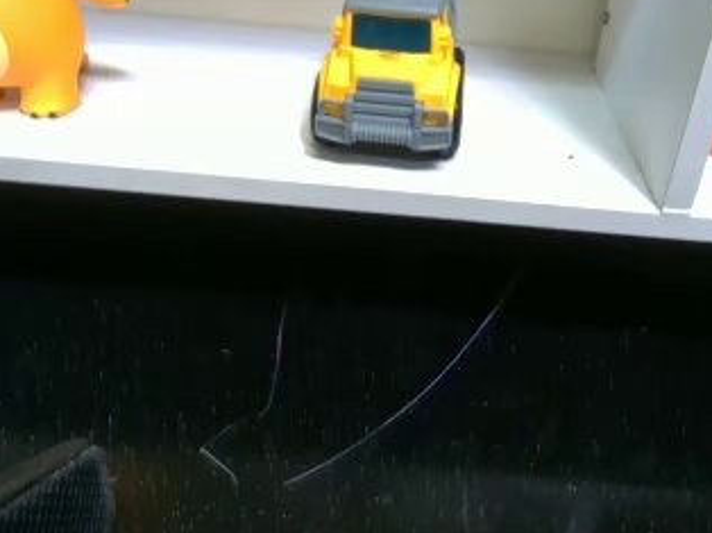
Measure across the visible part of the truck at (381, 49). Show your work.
True size ~ 5.3 cm
Edges: (334, 44), (462, 59)
Apparent size = sqrt((462 - 334)**2 + (59 - 44)**2) = 129 px
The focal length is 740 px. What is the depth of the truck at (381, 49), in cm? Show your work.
Depth = focal length * true size / apparent size = 740 * 5.3 / 129 = 30.4 cm
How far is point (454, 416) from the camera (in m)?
0.324
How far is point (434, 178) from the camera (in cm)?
30.4
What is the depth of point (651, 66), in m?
0.328
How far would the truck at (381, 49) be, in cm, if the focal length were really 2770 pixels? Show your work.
Depth = focal length * true size / apparent size = 2770 * 5.3 / 129 = 113.8 cm
